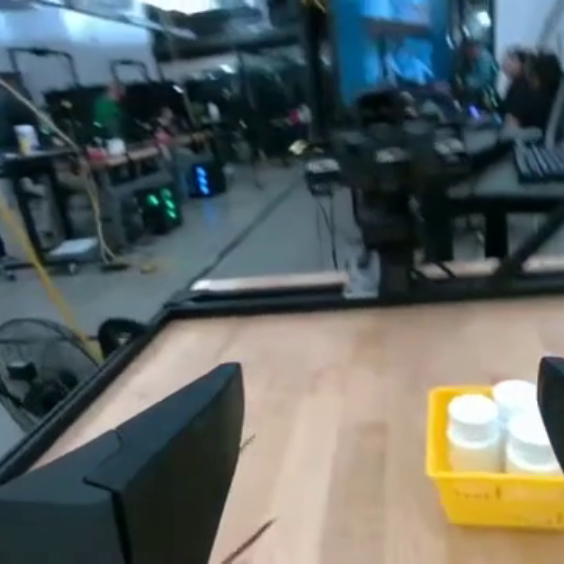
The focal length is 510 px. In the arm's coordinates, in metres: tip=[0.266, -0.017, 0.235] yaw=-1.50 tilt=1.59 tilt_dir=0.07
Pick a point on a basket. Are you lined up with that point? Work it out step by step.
Basket: at (494, 489)
Spot straight below the gripper: below the image
Gap right in the image ≈ 0.074 m
Gap up in the image ≈ 0.186 m
Image right, in the arm's axes = (cos(yaw), sin(yaw)) = (cos(-1.50), sin(-1.50)) = (0.071, -0.997)
Image up, in the arm's axes = (-sin(yaw), cos(yaw)) = (0.997, 0.071)
Move = gap right * image right + gap up * image up = 0.074 * (0.071, -0.997) + 0.186 * (0.997, 0.071) = (0.191, -0.061) m
Goal = tip + move = (0.266, -0.017) + (0.191, -0.061) = (0.457, -0.078) m
Length of the move = sqrt(0.191^2 + (-0.061)^2) = 0.201 m
Lined up (within 0.02 m)? 0.201 >= 0.02, so no
